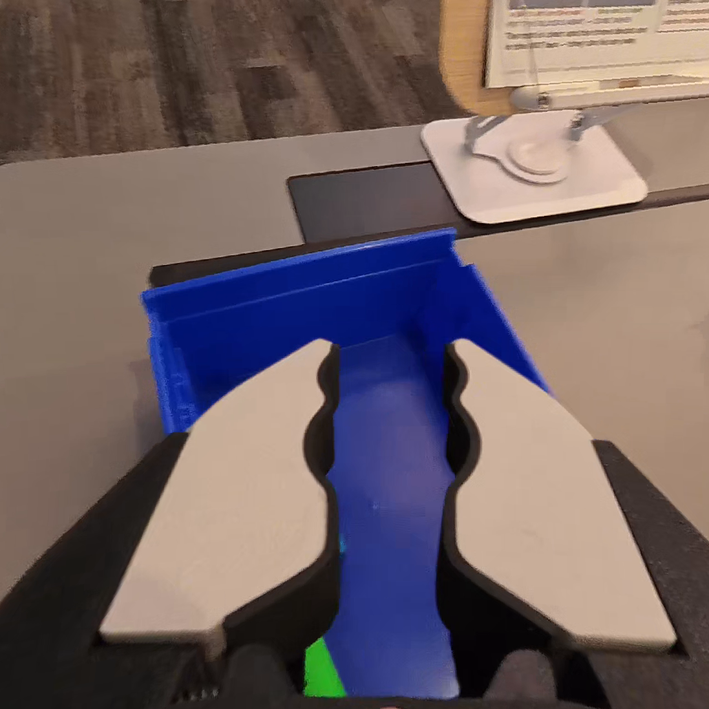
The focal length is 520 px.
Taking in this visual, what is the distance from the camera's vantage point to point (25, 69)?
1.888 metres

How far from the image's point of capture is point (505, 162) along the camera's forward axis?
1.863 ft

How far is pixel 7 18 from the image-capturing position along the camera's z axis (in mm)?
2060

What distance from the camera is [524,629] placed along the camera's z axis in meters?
0.062

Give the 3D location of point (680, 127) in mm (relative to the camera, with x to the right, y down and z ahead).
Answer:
(417, -285, 640)

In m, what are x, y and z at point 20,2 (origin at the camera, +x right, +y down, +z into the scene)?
(-1.224, -1.301, 2.126)

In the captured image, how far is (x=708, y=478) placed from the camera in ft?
1.250

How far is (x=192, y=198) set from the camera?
0.524 m

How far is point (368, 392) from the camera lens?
41.1cm

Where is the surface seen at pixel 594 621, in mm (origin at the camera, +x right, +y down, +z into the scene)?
(30, 33, 61)

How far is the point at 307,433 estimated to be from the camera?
0.313 feet

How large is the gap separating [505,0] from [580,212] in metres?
0.242

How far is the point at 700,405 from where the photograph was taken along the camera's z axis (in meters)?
0.417
